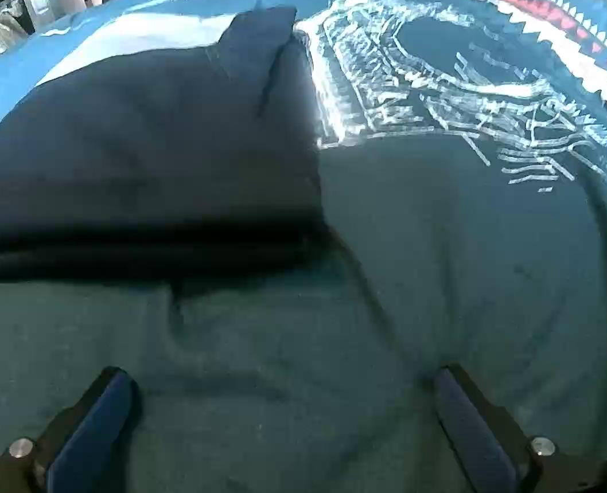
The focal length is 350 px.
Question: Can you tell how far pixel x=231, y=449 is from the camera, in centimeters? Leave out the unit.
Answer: 8.5

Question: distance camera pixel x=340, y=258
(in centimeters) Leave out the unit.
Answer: 12.4

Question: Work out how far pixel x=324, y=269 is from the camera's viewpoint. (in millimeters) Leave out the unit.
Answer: 122

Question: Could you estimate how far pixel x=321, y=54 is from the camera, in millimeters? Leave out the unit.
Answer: 253

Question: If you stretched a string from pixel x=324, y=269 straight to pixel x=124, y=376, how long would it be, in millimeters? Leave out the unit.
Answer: 76

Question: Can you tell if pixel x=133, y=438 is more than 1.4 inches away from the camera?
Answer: Yep.

